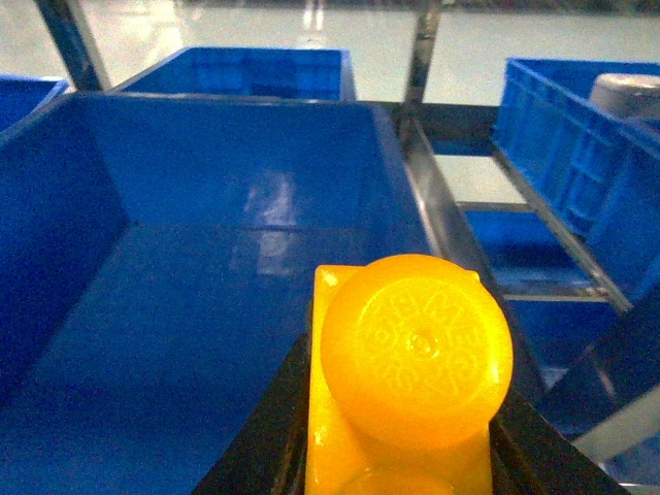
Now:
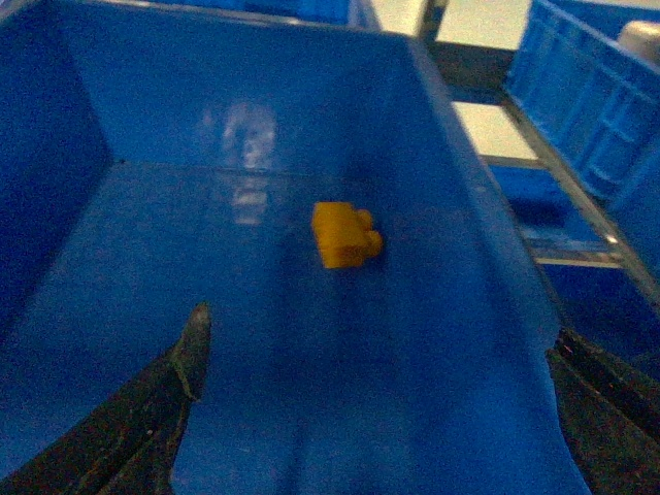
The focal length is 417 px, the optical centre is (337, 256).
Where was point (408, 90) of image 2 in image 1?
[373, 149]
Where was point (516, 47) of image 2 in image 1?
[498, 104]
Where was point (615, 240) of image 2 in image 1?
[598, 274]
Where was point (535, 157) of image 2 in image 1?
[525, 201]
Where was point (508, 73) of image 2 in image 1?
[494, 127]
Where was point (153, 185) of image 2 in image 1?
[162, 242]
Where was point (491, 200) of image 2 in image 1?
[419, 235]
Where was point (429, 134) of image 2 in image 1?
[382, 185]
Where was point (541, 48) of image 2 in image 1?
[518, 104]
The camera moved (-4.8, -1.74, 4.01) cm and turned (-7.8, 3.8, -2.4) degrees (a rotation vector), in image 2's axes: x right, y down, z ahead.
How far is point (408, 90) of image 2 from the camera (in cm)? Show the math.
Match in image 1: (373, 149)
Lens distortion: small
With the camera's turn undone = (373, 149) rotated by (7.8, -3.8, 2.4) degrees = (352, 88)
Disparity in x = 352 - 408 = -56 px
Pixels from centre = 352 - 337 = 15 px
Depth = (focal length * move right - pixels from centre * move ahead) / disparity = (417 * (-4.8) - 15 * 4.01) / (-56) = (-2001.6 - 60.15) / (-56) = -2061.75 / (-56) = 36.8 cm
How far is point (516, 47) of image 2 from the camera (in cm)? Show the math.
Match in image 1: (498, 104)
Lens distortion: small
With the camera's turn undone = (498, 104) rotated by (7.8, -3.8, 2.4) degrees = (483, 47)
Disparity in x = 483 - 516 = -33 px
Pixels from centre = 483 - 337 = 146 px
Depth = (focal length * move right - pixels from centre * move ahead) / disparity = (417 * (-4.8) - 146 * 4.01) / (-33) = (-2001.6 - 585.46) / (-33) = -2587.06 / (-33) = 78.4 cm
